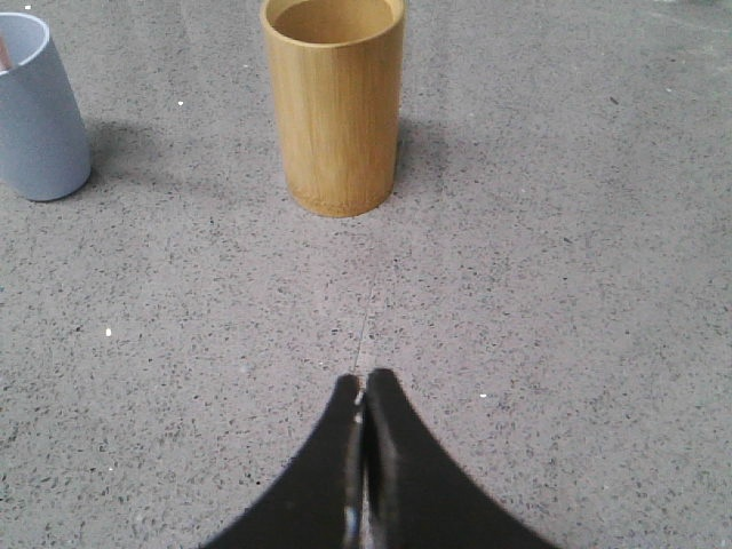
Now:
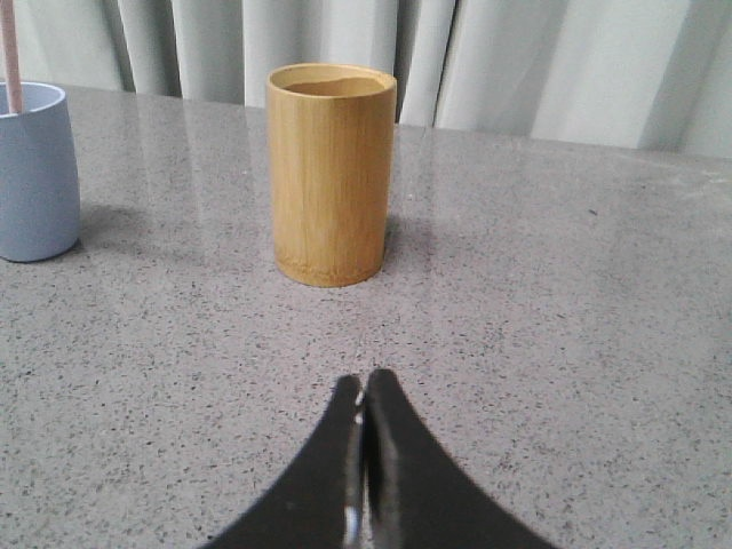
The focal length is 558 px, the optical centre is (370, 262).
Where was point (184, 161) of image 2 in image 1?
[180, 53]
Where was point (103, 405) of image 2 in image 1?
[150, 360]
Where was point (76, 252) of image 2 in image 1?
[92, 185]
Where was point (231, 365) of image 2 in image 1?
[258, 312]
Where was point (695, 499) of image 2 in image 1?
[666, 433]
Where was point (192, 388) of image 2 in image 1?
[226, 339]
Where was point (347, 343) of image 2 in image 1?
[362, 283]
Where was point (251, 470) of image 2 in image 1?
[285, 420]
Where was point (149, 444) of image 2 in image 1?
[196, 398]
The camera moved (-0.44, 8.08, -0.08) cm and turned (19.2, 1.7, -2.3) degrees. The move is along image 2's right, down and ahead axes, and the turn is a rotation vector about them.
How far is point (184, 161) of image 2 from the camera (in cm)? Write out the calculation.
In image 1: (180, 53)
Lens distortion: small
Without the rotation = (180, 53) rotated by (-19.2, -1.7, 2.3) degrees = (179, 241)
Shift in y = 241 - 161 = 80 px
Pixels from centre = 241 - 262 = -21 px
Depth = (focal length * move down - pixels from centre * move ahead) / shift = (558 * 8.08 - (-21) * (-0.08)) / 80 = (4508.64 - 1.68) / 80 = 4506.96 / 80 = 56.3 cm
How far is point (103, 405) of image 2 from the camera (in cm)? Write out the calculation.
In image 1: (150, 360)
Lens distortion: small
Without the rotation = (150, 360) rotated by (-19.2, -1.7, 2.3) degrees = (93, 565)
Shift in y = 565 - 405 = 160 px
Pixels from centre = 565 - 262 = 303 px
Depth = (focal length * move down - pixels from centre * move ahead) / shift = (558 * 8.08 - 303 * (-0.08)) / 160 = (4508.64 - (-24.24)) / 160 = 4532.88 / 160 = 28.3 cm
